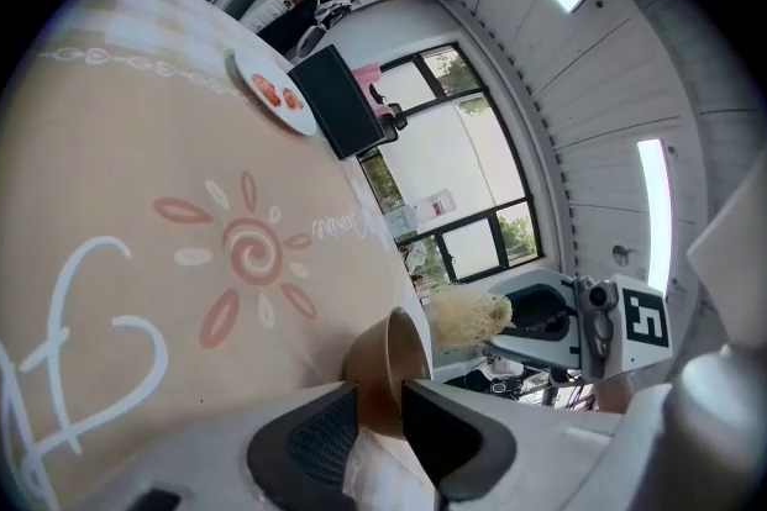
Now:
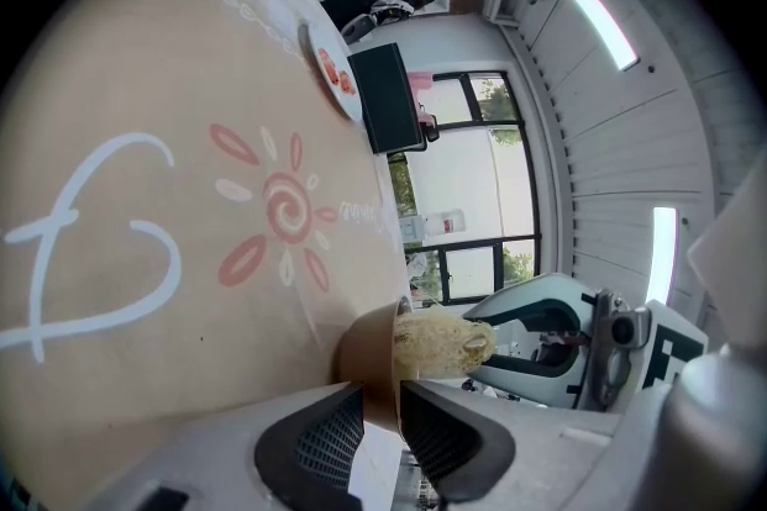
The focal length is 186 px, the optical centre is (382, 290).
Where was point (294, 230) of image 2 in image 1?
[265, 270]
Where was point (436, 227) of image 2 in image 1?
[427, 212]
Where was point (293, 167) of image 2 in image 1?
[249, 208]
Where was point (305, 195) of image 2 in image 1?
[270, 231]
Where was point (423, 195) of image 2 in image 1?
[406, 184]
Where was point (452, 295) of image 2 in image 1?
[458, 275]
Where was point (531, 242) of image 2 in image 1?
[524, 205]
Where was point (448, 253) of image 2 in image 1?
[445, 235]
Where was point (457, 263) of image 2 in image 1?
[456, 243]
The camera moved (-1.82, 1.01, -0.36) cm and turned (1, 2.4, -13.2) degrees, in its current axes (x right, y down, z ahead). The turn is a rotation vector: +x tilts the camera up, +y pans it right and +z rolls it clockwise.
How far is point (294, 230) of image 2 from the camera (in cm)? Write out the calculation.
Match in image 1: (265, 270)
Lens distortion: too large to triangulate
Depth by eye ≈ 10.6 cm
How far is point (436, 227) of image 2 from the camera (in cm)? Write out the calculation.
Match in image 1: (427, 212)
Lens distortion: small
Without the rotation = (427, 212) rotated by (-1, -2.4, 13.2) degrees = (435, 228)
Disparity in x = 435 - 436 = -1 px, too small to triangulate
Depth by eye ≈ 212.8 cm
